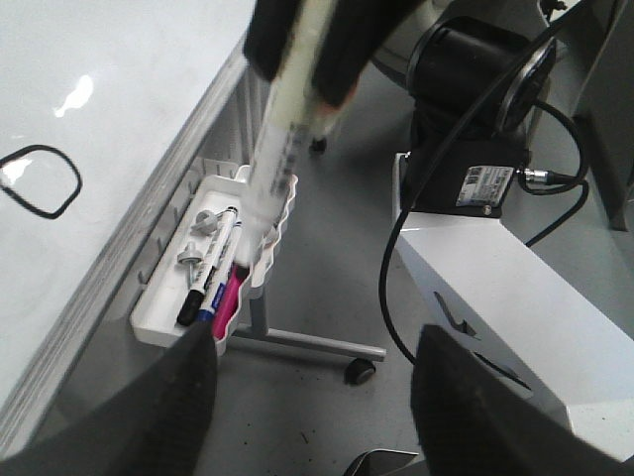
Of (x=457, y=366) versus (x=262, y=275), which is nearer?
(x=457, y=366)

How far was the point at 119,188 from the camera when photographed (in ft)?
1.037

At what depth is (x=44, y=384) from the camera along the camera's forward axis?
0.787 feet

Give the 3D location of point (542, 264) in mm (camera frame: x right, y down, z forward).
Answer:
(207, 43, 453)

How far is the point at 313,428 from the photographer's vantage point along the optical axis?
1.070m

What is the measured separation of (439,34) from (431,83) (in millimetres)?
36

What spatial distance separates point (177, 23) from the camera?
0.416 m

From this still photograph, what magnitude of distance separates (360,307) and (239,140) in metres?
0.731

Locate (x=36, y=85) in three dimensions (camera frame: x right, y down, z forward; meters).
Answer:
(-0.167, -0.078, 0.293)

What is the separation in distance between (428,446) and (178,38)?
1.285 feet

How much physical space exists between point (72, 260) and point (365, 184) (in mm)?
1386

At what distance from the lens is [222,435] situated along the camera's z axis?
41.16 inches

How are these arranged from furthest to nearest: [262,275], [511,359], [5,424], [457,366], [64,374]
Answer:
[262,275] > [511,359] > [64,374] > [5,424] > [457,366]

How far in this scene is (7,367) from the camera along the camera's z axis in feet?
0.764

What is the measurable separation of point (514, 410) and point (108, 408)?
0.063m

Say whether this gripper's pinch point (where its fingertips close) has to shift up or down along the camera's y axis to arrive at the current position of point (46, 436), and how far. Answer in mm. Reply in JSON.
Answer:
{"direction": "down", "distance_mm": 83}

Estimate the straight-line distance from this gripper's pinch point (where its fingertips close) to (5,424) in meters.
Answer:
0.187

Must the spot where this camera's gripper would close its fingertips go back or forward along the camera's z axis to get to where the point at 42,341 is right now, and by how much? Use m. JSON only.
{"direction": "forward", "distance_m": 0.132}

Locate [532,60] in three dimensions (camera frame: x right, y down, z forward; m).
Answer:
(0.149, -0.109, 0.343)

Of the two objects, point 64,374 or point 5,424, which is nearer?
point 5,424

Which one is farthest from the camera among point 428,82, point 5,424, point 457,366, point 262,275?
point 262,275

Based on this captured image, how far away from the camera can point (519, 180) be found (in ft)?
1.488

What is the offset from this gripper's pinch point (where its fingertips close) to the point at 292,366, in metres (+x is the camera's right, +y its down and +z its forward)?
(-0.059, 0.319, 1.045)

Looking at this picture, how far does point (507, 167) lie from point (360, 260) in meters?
0.996

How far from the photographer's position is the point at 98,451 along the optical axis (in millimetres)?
63

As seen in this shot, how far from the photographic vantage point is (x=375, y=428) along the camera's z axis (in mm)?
1084

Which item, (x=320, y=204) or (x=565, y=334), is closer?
(x=565, y=334)
